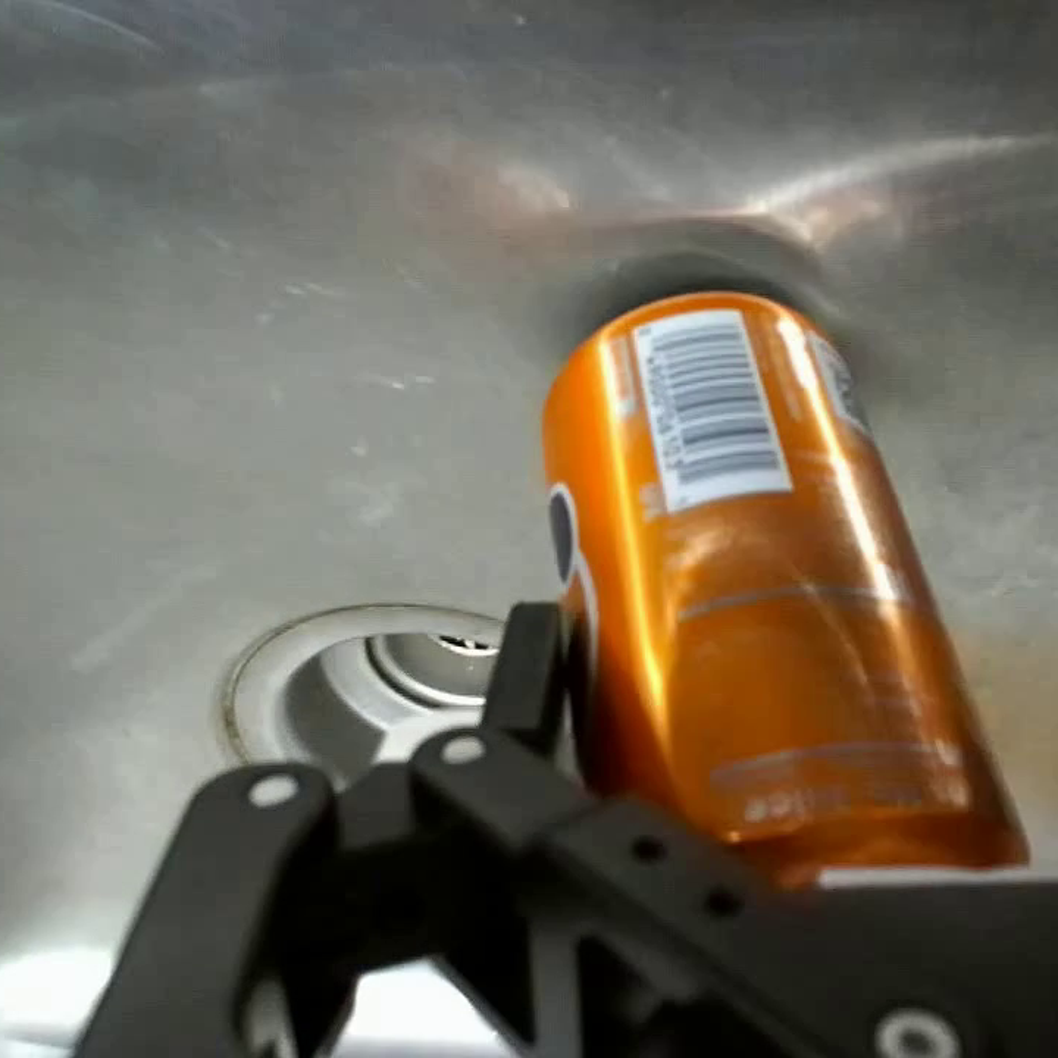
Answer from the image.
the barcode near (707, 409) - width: 17 millimetres
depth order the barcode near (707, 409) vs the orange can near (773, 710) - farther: the barcode
